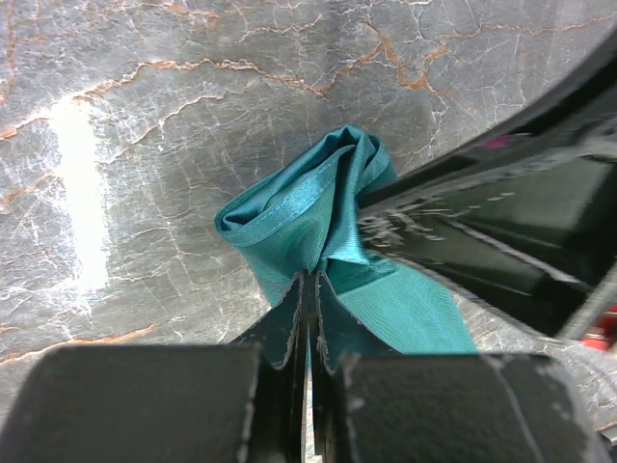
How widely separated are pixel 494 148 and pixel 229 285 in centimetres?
12.5

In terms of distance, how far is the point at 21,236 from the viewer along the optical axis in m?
0.141

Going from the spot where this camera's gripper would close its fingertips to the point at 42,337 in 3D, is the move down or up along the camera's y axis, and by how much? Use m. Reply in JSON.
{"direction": "down", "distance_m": 0.024}

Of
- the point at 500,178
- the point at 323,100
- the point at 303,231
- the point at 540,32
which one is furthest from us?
the point at 540,32

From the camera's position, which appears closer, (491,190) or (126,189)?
(491,190)

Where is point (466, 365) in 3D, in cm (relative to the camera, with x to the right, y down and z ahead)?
(1.3, 1.2, 3.3)

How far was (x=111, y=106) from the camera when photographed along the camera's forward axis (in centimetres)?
13.8

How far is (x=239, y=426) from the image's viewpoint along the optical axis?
1.23 inches

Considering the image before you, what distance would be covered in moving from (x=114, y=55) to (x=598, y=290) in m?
0.173

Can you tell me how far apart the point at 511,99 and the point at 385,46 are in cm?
8.2

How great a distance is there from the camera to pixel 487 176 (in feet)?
0.364

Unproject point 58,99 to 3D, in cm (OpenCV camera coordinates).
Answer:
(-9.0, -4.7, 13.1)

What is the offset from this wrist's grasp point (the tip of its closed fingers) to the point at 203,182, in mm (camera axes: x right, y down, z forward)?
(-45, -40, 9)

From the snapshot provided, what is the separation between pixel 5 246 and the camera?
0.140m

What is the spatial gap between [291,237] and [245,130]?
0.053 meters

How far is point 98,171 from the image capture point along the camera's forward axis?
0.469 feet

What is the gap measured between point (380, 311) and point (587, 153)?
12.5 cm

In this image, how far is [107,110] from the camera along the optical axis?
138 millimetres

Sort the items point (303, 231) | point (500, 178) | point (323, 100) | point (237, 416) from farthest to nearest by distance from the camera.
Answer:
point (323, 100) → point (303, 231) → point (500, 178) → point (237, 416)

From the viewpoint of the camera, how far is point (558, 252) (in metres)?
0.115

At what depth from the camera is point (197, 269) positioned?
16.9 centimetres

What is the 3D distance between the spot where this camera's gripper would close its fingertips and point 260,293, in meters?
0.044

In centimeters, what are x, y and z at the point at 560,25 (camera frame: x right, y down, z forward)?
(13.0, -10.9, 19.7)

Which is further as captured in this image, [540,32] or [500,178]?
[540,32]

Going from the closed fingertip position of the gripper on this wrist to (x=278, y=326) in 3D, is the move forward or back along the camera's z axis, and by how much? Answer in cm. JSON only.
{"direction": "back", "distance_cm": 5.8}

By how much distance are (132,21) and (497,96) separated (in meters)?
0.174

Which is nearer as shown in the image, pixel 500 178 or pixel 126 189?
pixel 500 178
